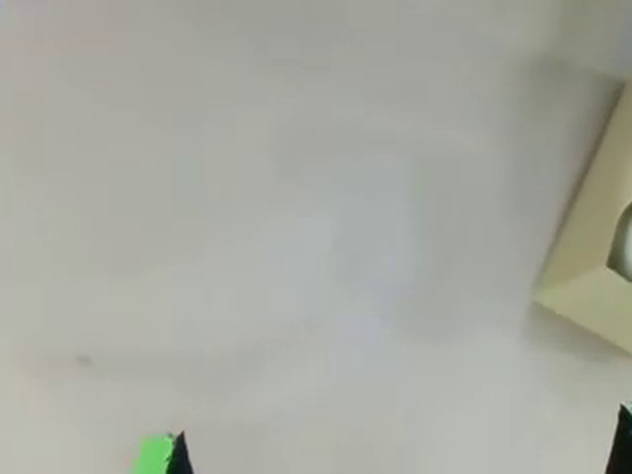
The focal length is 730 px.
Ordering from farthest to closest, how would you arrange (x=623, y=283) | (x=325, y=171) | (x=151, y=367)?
(x=325, y=171) > (x=151, y=367) > (x=623, y=283)

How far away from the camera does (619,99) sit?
1.510 ft

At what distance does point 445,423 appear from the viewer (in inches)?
15.35

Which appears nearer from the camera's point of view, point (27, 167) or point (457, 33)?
point (27, 167)

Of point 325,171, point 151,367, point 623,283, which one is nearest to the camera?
point 623,283

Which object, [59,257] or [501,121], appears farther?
[501,121]

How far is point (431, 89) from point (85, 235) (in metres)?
0.225

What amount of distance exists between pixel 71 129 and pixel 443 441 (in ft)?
0.909

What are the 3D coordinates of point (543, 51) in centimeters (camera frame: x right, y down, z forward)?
(15.1, -12.6, 46.2)

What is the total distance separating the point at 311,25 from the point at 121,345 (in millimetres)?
225

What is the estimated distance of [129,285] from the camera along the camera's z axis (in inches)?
15.28

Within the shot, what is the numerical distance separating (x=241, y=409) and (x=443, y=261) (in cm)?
14.2

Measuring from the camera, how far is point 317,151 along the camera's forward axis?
16.61 inches

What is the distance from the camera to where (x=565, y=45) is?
465 millimetres

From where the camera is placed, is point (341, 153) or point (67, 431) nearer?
point (67, 431)

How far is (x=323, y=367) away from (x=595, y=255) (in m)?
0.157

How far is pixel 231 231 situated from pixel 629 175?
219 mm

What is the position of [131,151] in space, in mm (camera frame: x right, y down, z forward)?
(-107, -50, 407)

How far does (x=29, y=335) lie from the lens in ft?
1.228

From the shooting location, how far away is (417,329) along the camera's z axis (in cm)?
40.2

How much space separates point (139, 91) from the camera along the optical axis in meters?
0.417

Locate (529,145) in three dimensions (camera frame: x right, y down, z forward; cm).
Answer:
(13.3, -5.9, 44.1)

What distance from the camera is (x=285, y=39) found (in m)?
0.438
